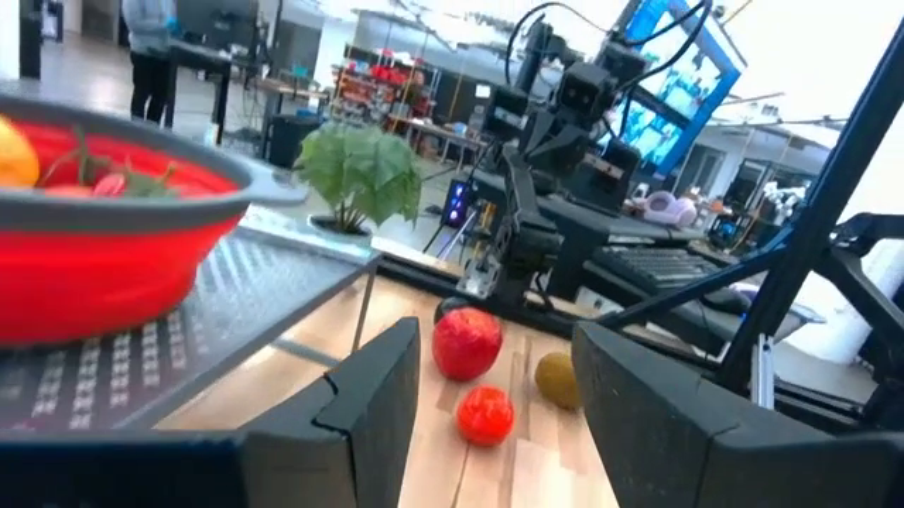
I need to move sideways to line up with the orange fruit at pixel (20, 167), and the move is 24.2 cm left.
In image space, the end effector points at the orange fruit at pixel (20, 167) after moving up.
